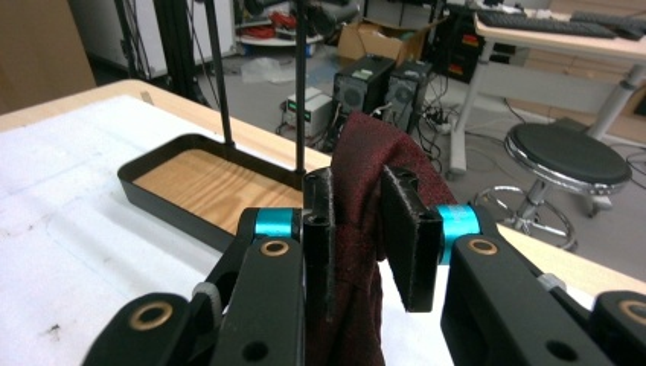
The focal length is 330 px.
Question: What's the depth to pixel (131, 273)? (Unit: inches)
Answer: 10.1 in.

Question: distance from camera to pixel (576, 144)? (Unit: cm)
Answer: 96.8 cm.

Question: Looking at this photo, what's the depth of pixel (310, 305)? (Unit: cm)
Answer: 8.3 cm.

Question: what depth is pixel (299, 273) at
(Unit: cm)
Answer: 6.0 cm.

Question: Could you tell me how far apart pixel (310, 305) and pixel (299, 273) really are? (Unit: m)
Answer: 0.027 m.

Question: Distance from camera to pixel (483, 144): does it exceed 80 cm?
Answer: Yep.

